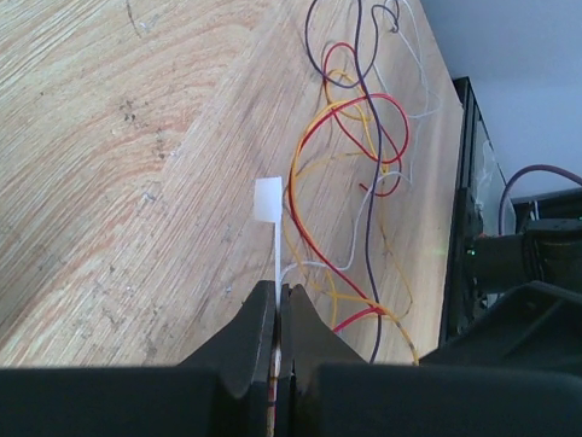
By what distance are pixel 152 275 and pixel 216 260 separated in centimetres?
3.8

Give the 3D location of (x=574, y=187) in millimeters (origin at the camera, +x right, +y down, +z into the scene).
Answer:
(491, -53, 832)

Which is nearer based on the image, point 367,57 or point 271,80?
point 271,80

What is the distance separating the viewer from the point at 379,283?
0.36m

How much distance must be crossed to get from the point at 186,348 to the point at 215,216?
6.3cm

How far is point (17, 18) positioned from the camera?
0.16m

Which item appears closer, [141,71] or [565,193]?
[141,71]

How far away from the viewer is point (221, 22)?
0.830 ft

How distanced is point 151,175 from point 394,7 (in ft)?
1.26

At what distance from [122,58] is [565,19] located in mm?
626

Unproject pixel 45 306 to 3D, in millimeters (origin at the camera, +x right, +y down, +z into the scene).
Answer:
(-81, 29, 151)

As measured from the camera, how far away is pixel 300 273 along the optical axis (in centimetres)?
27.5

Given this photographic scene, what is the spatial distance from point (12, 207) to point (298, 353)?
113 millimetres

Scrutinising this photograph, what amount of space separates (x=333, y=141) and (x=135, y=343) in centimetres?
20.8

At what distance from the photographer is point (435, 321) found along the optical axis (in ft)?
1.47

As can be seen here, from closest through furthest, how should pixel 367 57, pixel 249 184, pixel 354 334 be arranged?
pixel 249 184 < pixel 354 334 < pixel 367 57

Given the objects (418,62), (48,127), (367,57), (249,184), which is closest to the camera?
(48,127)

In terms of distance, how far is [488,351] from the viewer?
0.718 ft

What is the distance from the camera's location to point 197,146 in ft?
0.73

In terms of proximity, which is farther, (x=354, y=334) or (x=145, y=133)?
(x=354, y=334)

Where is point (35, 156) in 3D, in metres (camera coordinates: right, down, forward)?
(-0.086, -0.021, 0.157)

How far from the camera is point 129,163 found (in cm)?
18.9

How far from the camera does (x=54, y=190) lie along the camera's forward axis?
0.16 meters
